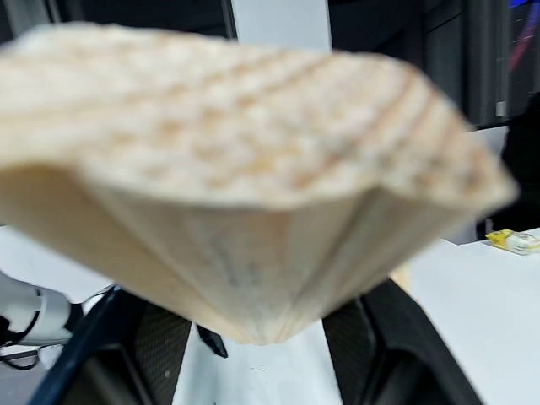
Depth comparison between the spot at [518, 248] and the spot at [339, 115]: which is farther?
The spot at [518, 248]
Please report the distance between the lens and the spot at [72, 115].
About 4.9 centimeters
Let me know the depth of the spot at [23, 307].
About 29.7 centimeters
